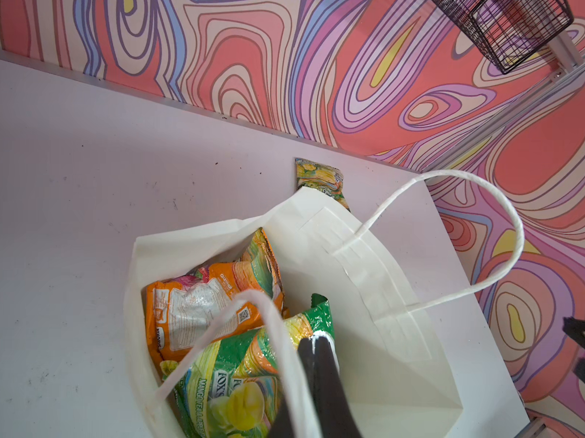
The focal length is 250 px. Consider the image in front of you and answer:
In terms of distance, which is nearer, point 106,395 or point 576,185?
point 106,395

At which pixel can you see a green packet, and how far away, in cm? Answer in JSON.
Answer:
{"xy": [232, 378], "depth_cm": 20.9}

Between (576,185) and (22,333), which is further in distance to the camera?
(576,185)

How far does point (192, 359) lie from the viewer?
0.668 feet

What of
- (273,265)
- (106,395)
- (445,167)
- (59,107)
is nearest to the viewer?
(273,265)

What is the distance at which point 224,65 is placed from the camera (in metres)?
0.489

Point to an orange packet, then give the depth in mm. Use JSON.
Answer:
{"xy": [199, 303], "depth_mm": 236}

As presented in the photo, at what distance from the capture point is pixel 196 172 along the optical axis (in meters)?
0.459

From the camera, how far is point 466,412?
50.0cm

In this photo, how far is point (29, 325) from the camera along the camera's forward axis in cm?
28.8

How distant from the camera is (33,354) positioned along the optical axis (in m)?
0.280

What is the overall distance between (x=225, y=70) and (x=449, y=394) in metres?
0.575

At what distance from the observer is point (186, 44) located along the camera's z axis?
44.9 cm

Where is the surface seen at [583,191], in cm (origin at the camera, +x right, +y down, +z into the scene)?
(72.2, -6.3, 55.6)

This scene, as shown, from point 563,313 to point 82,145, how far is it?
3.513ft

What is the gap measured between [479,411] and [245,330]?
2.026ft

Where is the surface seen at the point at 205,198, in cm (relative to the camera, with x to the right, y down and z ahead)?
(-15.1, -3.5, 44.5)

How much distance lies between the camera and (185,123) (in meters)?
0.496

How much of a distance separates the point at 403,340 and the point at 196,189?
0.383 metres
